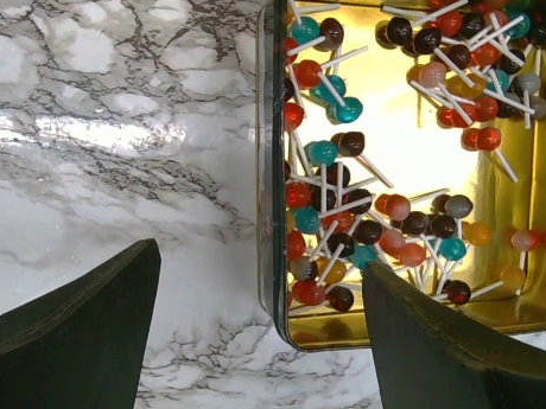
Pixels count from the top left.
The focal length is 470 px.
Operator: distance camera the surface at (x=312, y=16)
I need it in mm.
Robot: 239
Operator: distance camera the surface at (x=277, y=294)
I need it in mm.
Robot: 210
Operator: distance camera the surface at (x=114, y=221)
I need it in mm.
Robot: 236
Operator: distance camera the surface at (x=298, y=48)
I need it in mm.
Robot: 222
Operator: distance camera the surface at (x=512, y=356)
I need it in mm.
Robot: 74
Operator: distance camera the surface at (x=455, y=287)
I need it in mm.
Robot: 265
